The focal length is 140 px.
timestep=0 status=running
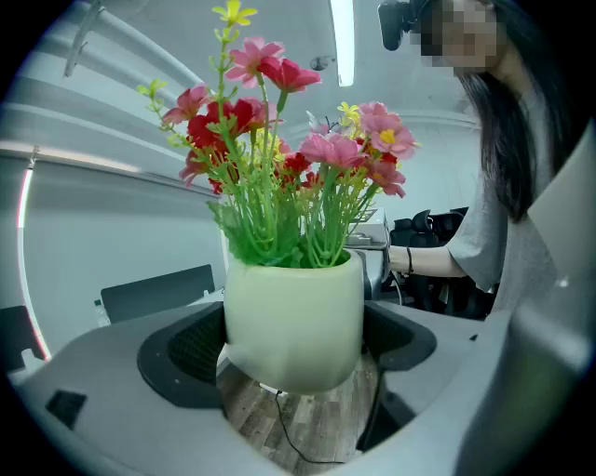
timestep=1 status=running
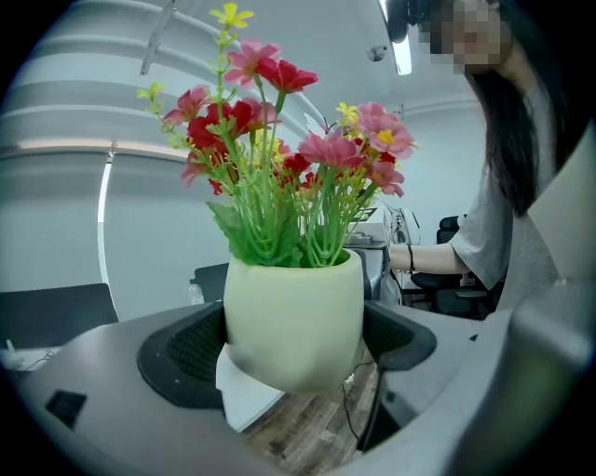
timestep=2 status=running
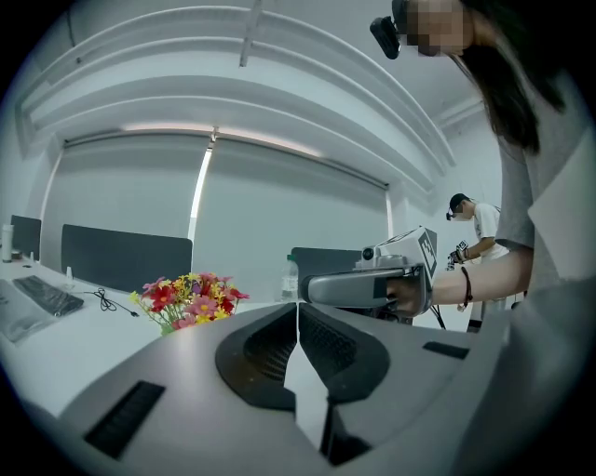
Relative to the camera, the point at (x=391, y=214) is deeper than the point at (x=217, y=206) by 631 millimeters.
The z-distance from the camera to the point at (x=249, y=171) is 838 millimeters.
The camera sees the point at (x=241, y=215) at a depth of 802 millimeters.
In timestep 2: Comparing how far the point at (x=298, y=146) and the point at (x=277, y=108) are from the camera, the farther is the point at (x=298, y=146).
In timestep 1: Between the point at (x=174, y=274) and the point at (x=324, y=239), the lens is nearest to the point at (x=324, y=239).
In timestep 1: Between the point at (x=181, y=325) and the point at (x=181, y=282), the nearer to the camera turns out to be the point at (x=181, y=325).
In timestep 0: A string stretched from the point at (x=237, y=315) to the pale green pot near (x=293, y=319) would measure 31 millimeters.
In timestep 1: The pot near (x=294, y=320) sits 61 millimeters from the camera.
